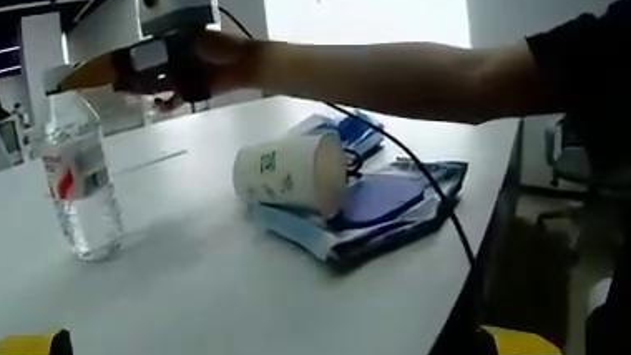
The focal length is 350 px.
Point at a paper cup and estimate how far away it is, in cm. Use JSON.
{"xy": [293, 171], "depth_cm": 27.2}
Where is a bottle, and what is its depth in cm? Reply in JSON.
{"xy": [72, 151], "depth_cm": 25.5}
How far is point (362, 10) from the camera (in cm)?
251.7
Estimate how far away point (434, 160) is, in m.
0.462
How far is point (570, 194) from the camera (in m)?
1.795
